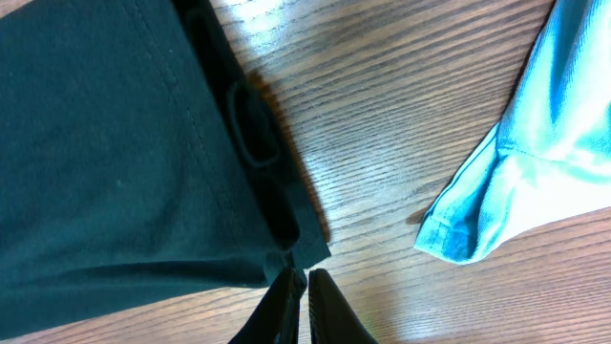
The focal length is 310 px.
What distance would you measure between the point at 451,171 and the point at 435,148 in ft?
0.059

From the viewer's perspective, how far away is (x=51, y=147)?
6.49 inches

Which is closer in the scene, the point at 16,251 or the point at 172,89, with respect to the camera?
the point at 172,89

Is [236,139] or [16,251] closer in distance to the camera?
[236,139]

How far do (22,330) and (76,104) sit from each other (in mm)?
225

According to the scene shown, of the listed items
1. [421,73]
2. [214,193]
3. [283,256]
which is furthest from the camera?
[283,256]

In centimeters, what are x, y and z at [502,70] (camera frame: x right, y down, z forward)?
(9.1, -4.5, 13.9)

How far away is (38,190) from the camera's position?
180 millimetres

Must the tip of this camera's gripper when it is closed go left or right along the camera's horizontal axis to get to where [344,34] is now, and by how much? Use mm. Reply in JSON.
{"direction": "right", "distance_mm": 18}

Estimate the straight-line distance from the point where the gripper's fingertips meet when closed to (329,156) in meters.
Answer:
0.083

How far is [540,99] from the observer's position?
0.134m

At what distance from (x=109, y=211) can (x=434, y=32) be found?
0.199 metres

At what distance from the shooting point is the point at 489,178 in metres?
0.161

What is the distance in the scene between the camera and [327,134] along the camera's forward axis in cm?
15.8

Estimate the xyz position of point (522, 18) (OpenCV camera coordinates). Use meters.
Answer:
(0.092, -0.063, 0.128)

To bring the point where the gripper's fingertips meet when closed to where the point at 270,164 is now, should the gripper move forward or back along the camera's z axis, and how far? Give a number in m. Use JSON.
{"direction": "forward", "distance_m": 0.071}

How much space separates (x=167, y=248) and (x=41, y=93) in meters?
0.106

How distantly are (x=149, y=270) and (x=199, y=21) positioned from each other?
164mm

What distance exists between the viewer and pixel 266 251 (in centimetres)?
19.2

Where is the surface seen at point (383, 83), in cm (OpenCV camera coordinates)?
(3.8, -4.1, 14.4)

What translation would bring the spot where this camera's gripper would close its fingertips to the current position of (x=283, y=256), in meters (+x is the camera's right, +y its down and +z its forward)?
(-0.012, 0.019, 0.100)

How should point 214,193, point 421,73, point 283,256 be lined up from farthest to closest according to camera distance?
point 283,256 > point 214,193 > point 421,73

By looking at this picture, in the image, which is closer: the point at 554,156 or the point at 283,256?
the point at 554,156

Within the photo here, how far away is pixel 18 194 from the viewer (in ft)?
0.595

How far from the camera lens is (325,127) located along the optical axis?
0.156 meters

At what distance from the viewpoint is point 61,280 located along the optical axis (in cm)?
21.7

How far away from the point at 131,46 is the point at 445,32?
5.40 inches
